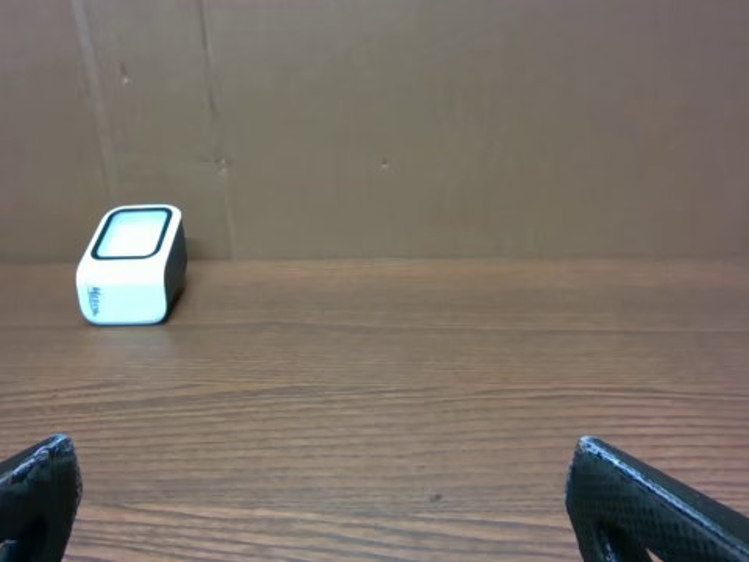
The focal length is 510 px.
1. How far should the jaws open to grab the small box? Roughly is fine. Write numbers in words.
one hundred eight millimetres
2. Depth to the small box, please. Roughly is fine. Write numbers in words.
four hundred ninety-eight millimetres
